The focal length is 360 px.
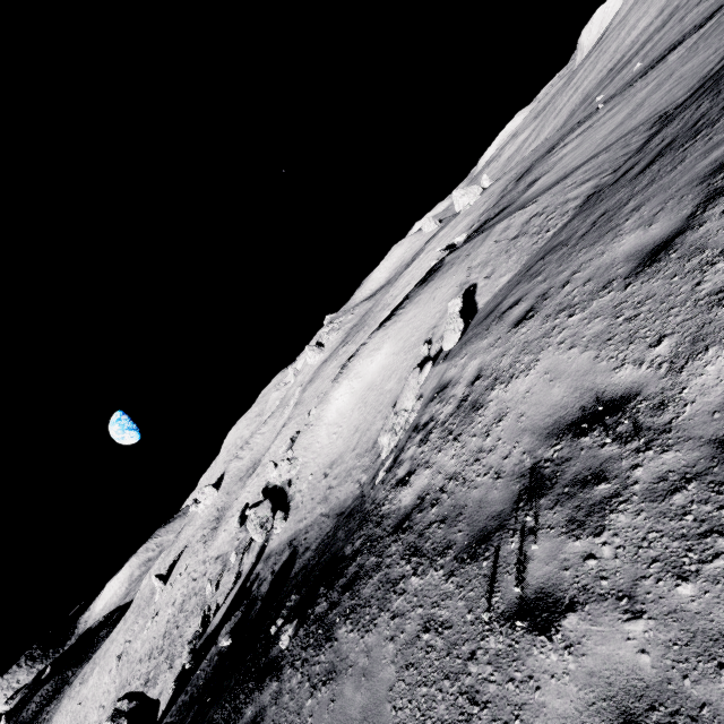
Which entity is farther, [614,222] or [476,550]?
[614,222]

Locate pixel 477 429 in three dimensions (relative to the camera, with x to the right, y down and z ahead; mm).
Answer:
(1784, 1036, 5570)

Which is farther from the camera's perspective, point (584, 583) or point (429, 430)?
point (429, 430)

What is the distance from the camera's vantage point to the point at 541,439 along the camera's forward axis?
423 centimetres

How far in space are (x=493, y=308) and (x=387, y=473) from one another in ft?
15.3

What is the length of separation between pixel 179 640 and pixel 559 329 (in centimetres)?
3633

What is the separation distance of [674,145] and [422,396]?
6922 mm

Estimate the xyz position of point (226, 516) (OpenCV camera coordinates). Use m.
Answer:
(-17.11, 19.54, 45.81)

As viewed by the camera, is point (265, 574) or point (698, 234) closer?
point (698, 234)

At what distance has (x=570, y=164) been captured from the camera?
14.2 m

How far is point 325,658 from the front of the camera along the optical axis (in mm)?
5047

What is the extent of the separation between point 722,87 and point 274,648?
13477 mm

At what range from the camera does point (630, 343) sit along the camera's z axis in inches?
152

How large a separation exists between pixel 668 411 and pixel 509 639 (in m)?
2.30

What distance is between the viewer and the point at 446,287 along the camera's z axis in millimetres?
13938

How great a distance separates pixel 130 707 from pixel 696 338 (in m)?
16.7

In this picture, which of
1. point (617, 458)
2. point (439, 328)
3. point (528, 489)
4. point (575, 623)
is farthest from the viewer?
point (439, 328)

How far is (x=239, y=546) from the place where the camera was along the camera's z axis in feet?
102

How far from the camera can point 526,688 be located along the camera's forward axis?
8.32ft

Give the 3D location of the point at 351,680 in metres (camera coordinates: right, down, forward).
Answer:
(-0.13, 3.73, 4.24)

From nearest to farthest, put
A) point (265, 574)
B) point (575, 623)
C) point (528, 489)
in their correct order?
point (575, 623) → point (528, 489) → point (265, 574)

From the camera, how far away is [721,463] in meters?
2.46

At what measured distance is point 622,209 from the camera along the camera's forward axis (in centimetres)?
634
